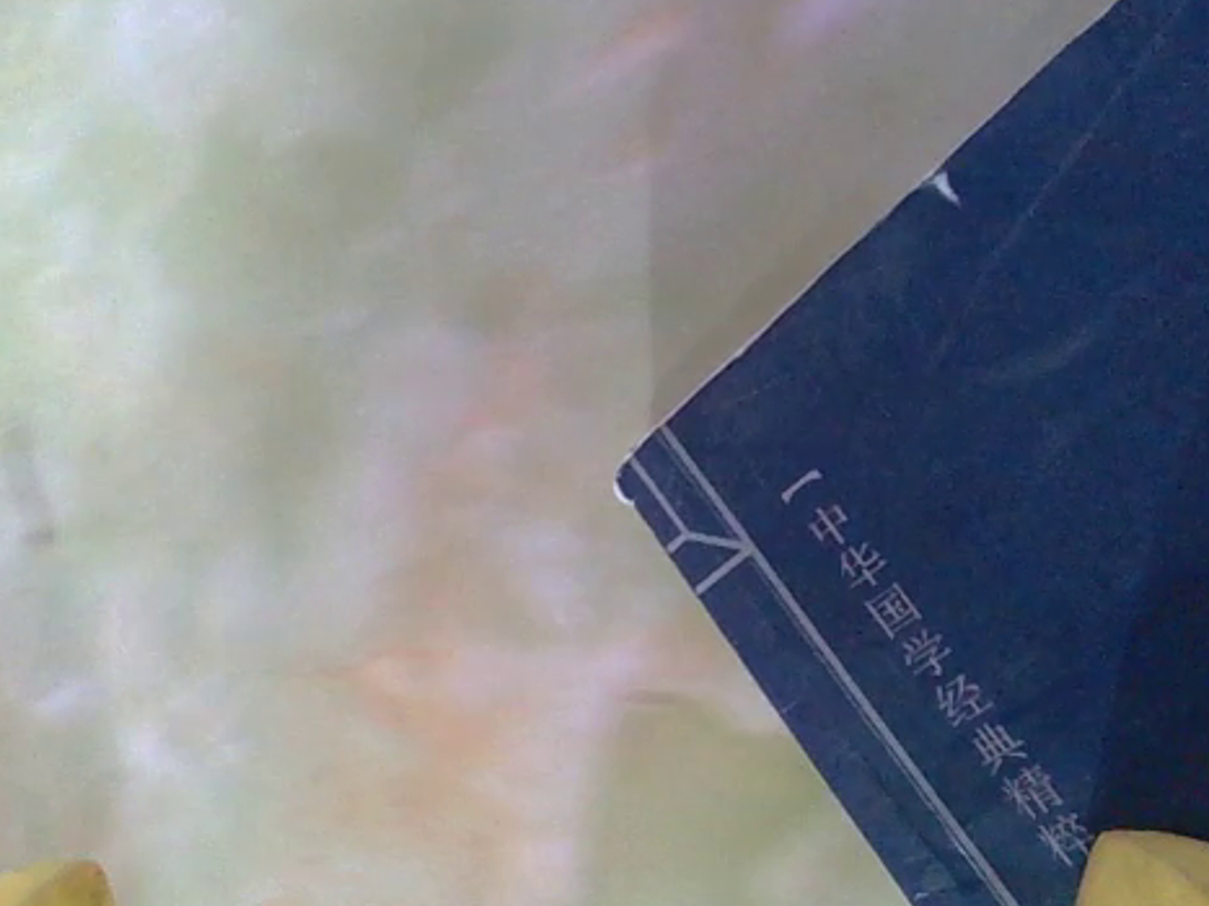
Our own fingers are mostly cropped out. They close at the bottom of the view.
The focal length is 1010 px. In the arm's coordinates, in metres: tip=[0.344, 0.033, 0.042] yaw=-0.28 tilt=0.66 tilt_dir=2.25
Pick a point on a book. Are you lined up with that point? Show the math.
Book: at (1091, 475)
Going straight down, the gripper lands at: (741, 788)
Error right in the image ≈ 0.037 m
Error up in the image ≈ 0.037 m
Image right, in the arm's axes = (cos(yaw), sin(yaw)) = (cos(-0.28), sin(-0.28)) = (0.961, -0.276)
Image up, in the arm's axes = (-sin(yaw), cos(yaw)) = (0.276, 0.961)
Move = error right × image right + error up × image up = 0.037 × (0.961, -0.276) + 0.037 × (0.276, 0.961) = (0.046, 0.025) m
New position = tip + move = (0.344, 0.033) + (0.046, 0.025) = (0.390, 0.058) m
Distance to move = √(0.046² + 0.025²) = 0.052 m
Lined up (within 0.02 m)? 0.052 ≥ 0.02, so no
